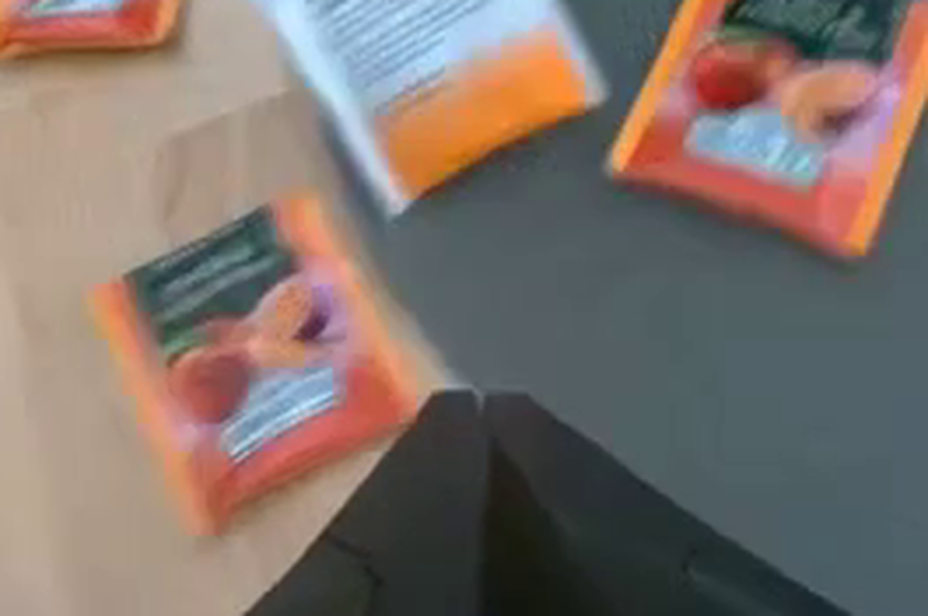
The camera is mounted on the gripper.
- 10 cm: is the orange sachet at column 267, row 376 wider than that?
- no
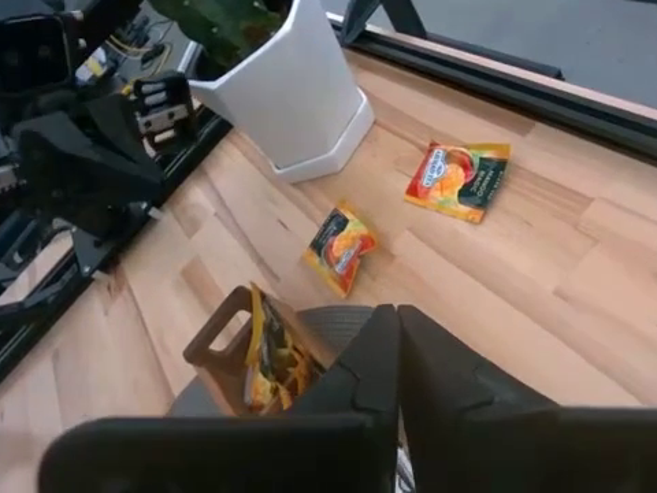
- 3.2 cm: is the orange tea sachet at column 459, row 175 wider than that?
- yes
